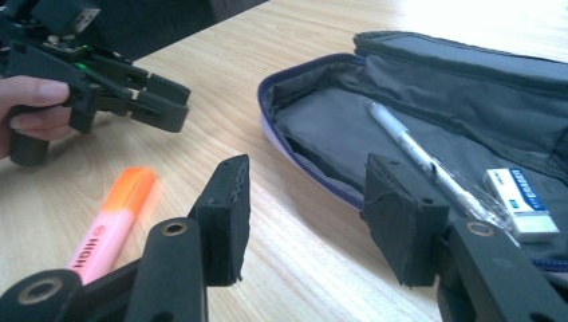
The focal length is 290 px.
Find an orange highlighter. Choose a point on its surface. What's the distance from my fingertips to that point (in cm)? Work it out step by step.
Where the fingertips would meet: at (306, 177), depth ~ 11.2 cm
Orange highlighter: at (93, 258), depth ~ 17.3 cm
Forward = object depth - fingertip depth = 17.3 - 11.2 = 6.1 cm
Right of the fingertips ~ -12.3 cm
Down from the fingertips ~ 5.2 cm
Straight-line distance = sqrt(forward**2 + right**2 + down**2) = sqrt(6.1**2 + (-12.3)**2 + 5.2**2) = 14.7 cm
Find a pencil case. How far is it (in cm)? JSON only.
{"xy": [476, 98], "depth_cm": 21.0}
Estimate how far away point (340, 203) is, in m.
0.193
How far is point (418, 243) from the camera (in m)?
0.071
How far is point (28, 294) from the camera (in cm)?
5.2
